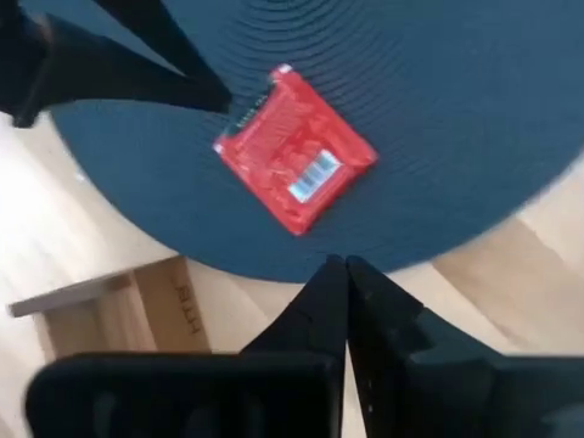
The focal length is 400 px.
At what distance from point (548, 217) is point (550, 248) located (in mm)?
16

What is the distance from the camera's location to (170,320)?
235 millimetres

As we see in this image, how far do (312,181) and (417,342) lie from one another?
0.16 m

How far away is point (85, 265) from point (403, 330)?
269 mm

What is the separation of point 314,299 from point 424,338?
0.02 metres

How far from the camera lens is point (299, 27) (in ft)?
0.72

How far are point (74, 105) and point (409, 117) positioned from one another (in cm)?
22.0

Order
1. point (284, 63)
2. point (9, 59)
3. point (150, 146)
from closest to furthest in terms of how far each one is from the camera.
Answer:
point (9, 59) → point (284, 63) → point (150, 146)

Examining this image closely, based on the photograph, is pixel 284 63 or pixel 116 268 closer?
pixel 284 63

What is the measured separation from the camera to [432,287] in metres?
0.21

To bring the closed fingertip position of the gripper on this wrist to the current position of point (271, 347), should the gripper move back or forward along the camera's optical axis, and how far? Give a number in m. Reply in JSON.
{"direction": "back", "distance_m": 0.047}

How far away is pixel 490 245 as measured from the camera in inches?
7.86

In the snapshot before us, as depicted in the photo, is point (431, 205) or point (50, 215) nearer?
point (431, 205)

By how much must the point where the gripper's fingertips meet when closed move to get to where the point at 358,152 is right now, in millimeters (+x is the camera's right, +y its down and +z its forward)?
(22, -54, 104)

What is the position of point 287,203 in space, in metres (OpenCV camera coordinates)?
(-0.002, -0.009, 0.228)

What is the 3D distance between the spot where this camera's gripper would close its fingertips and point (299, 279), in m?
0.12

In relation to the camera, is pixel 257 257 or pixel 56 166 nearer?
pixel 257 257

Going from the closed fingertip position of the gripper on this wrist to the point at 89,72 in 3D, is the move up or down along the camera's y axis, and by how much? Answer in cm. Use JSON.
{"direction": "up", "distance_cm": 6.6}

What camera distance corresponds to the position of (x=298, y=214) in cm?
22.6

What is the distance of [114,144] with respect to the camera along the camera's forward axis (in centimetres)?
26.3

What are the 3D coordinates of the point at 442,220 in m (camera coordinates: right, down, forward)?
(0.079, 0.001, 0.204)

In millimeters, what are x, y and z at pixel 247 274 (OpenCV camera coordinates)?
(-27, 34, 242)

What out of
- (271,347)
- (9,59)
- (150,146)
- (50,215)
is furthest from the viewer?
(50,215)

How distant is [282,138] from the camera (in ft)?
0.74

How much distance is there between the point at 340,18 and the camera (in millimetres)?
211

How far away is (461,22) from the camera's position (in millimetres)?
193

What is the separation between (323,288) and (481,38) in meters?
0.17
